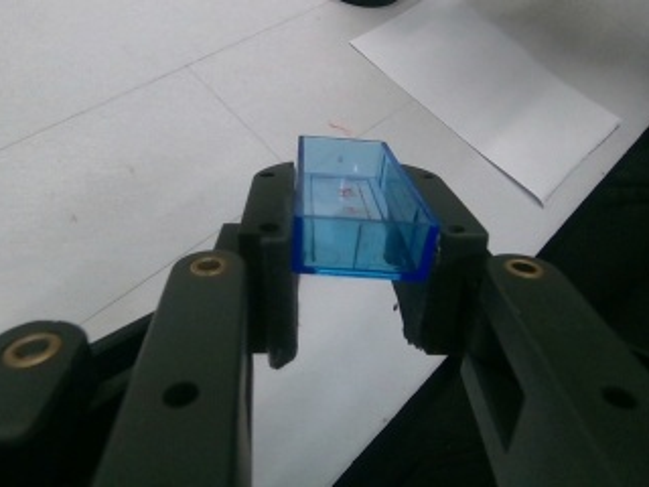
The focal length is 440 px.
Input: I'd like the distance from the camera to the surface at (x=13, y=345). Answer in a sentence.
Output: The range from the camera to the surface at (x=13, y=345) is 5.9 centimeters.
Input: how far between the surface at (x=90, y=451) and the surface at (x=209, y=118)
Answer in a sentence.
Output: Measured in 3D, the distance from the surface at (x=90, y=451) to the surface at (x=209, y=118) is 19.3 centimeters.
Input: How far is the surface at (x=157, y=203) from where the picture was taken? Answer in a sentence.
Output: The surface at (x=157, y=203) appears at a camera distance of 19.7 centimeters.
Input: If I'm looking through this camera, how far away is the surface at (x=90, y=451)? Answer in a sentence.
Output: The distance between the lens and the surface at (x=90, y=451) is 5.9 centimeters.
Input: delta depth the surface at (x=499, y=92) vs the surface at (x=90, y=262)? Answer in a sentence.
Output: Seen from the camera, the surface at (x=499, y=92) lies further off than the surface at (x=90, y=262) by about 10.1 centimeters.
